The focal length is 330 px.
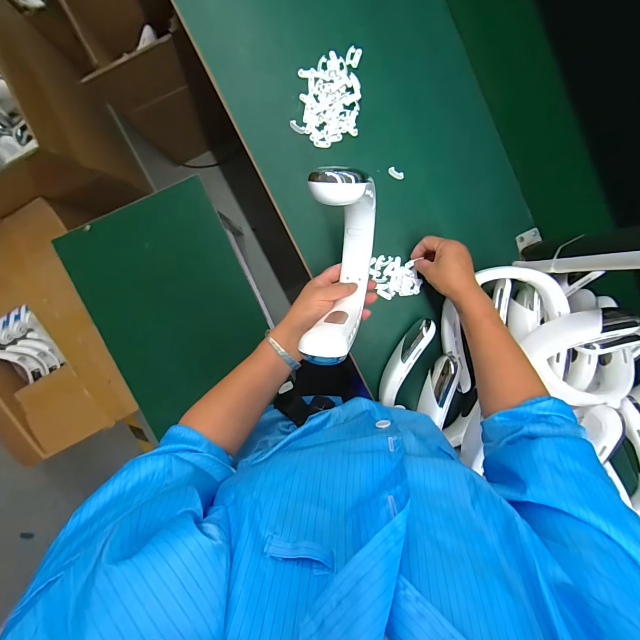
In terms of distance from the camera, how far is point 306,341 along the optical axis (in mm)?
336

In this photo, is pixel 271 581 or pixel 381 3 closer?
pixel 271 581

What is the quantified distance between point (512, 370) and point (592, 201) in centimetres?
44.9

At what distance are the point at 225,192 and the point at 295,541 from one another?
1.389 m

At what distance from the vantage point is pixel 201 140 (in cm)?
123.7

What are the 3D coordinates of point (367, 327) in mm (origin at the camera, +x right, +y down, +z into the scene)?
(85, 13, 599)

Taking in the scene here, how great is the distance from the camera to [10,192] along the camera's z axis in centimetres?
82.6

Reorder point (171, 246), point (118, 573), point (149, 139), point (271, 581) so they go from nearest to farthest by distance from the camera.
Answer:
point (118, 573), point (271, 581), point (171, 246), point (149, 139)

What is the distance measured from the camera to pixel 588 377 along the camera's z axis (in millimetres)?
543

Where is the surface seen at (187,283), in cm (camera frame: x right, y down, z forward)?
(-33.8, -9.3, 84.3)

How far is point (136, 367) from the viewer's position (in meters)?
0.841

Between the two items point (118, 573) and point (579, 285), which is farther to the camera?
point (579, 285)

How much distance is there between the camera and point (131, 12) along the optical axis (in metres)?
1.014

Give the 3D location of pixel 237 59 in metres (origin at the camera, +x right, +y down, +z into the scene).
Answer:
(-0.133, -0.418, 0.532)

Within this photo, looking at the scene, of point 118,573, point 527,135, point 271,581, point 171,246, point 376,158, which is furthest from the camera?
point 171,246

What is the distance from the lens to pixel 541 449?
0.314m

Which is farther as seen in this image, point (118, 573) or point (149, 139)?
point (149, 139)

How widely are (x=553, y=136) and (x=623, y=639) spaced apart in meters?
0.778

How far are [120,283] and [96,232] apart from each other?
5.14 inches

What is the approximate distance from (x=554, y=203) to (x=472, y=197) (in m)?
0.286

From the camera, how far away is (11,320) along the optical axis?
3.001 ft

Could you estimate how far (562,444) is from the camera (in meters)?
0.314

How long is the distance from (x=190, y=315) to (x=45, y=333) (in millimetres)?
438
